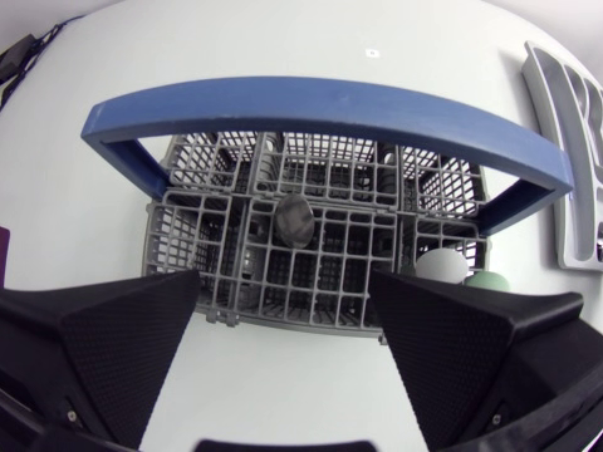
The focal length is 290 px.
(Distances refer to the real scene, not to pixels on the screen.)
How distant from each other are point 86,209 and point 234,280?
29.1cm

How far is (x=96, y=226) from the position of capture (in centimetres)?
29.6

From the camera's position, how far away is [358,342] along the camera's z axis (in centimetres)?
26.2

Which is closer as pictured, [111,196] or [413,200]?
[413,200]

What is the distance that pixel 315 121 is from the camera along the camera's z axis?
71 millimetres

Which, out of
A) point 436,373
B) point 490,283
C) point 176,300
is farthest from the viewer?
point 490,283

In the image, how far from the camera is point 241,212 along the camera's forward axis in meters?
0.17

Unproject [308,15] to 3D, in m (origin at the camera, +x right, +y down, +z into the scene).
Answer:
(0.016, -0.328, 0.359)

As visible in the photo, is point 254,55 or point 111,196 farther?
point 254,55

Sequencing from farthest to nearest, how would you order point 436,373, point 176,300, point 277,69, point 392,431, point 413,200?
point 277,69 > point 392,431 > point 413,200 > point 176,300 > point 436,373

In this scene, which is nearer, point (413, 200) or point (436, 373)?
point (436, 373)

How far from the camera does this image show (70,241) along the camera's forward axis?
292mm

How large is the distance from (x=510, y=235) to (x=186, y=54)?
51.2 cm

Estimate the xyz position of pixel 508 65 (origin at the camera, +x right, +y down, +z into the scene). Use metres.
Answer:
(0.362, -0.262, 0.334)

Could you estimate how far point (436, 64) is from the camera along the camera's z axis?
1.087ft

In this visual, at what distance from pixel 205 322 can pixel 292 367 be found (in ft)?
0.32

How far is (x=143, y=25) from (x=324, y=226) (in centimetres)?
53.3

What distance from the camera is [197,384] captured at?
255mm

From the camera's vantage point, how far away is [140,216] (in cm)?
29.7

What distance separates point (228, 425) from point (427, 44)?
1.863ft

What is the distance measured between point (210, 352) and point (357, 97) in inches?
10.84

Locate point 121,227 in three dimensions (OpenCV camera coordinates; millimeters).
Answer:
(-216, 6, 294)

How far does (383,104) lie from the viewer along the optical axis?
0.232 feet
